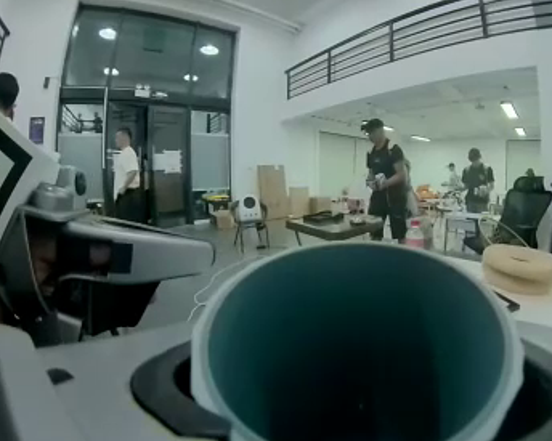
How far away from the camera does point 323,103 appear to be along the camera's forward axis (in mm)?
4604

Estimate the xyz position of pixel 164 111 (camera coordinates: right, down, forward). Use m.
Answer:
(-2.476, -2.236, 4.995)

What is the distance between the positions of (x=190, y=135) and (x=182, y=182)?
1.025 m

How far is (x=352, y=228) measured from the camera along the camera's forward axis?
5.609ft

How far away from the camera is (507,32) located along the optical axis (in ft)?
4.778

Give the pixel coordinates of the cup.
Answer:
(361, 368)

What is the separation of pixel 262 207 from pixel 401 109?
11.439 feet

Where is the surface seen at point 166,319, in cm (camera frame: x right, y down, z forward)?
(-90.8, 78.8, 194.3)

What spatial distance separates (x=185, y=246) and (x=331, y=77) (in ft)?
17.377

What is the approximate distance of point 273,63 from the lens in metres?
5.603

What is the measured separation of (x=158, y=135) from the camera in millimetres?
5031

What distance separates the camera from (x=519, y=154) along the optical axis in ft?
12.698

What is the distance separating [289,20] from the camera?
5.135 metres

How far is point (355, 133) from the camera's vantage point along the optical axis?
6976 millimetres

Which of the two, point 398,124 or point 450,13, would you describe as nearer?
point 450,13

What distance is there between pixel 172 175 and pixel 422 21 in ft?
18.013

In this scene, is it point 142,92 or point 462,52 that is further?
point 142,92

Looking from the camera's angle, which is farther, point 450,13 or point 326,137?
point 326,137
